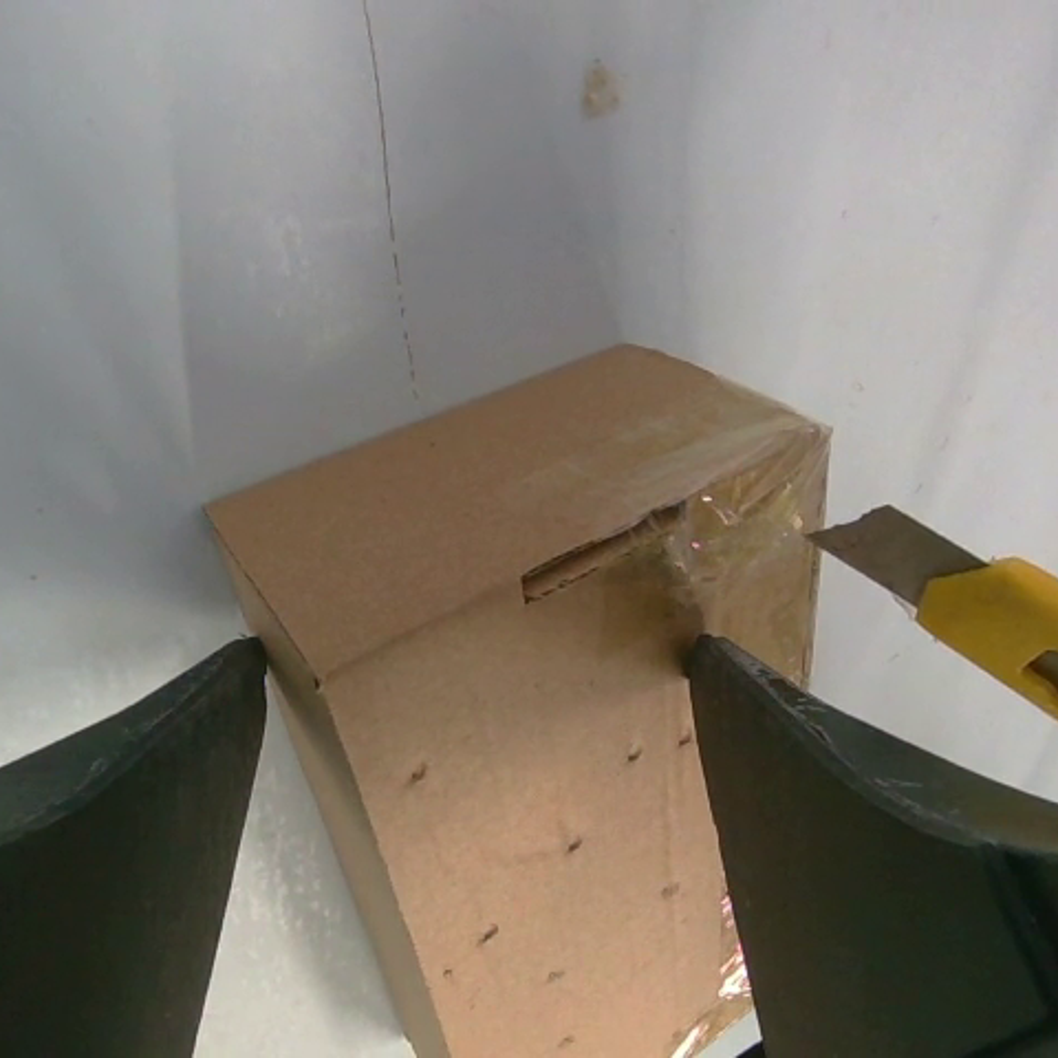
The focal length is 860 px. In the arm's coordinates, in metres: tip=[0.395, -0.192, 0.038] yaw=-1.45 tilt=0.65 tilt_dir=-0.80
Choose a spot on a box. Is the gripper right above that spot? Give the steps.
Box: at (481, 589)
Going straight down, the gripper lands at: (475, 638)
Error right in the picture ~ -0.009 m
Error up in the picture ~ 0.023 m
Picture right, in the arm's axes = (cos(yaw), sin(yaw)) = (cos(-1.45), sin(-1.45)) = (0.121, -0.993)
Picture up, in the arm's axes = (-sin(yaw), cos(yaw)) = (0.993, 0.121)
Move = error right * picture right + error up * picture up = -0.009 * (0.121, -0.993) + 0.023 * (0.993, 0.121) = (0.022, 0.012) m
New position = tip + move = (0.395, -0.192) + (0.022, 0.012) = (0.417, -0.180) m
Length of the move = sqrt(0.022**2 + 0.012**2) = 0.025 m
Lined up (within 0.02 m)? 0.025 >= 0.02, so no
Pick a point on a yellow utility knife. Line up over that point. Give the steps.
Yellow utility knife: at (1023, 627)
Going straight down, the gripper lands at: (475, 638)
Error right in the picture ~ 0.060 m
Error up in the picture ~ 0.014 m
Picture right, in the arm's axes = (cos(yaw), sin(yaw)) = (cos(-1.45), sin(-1.45)) = (0.121, -0.993)
Picture up, in the arm's axes = (-sin(yaw), cos(yaw)) = (0.993, 0.121)
Move = error right * picture right + error up * picture up = 0.060 * (0.121, -0.993) + 0.014 * (0.993, 0.121) = (0.021, -0.058) m
New position = tip + move = (0.395, -0.192) + (0.021, -0.058) = (0.416, -0.250) m
Length of the move = sqrt(0.021**2 + (-0.058)**2) = 0.062 m
Lined up before moving (within 0.02 m)? 0.062 >= 0.02, so no
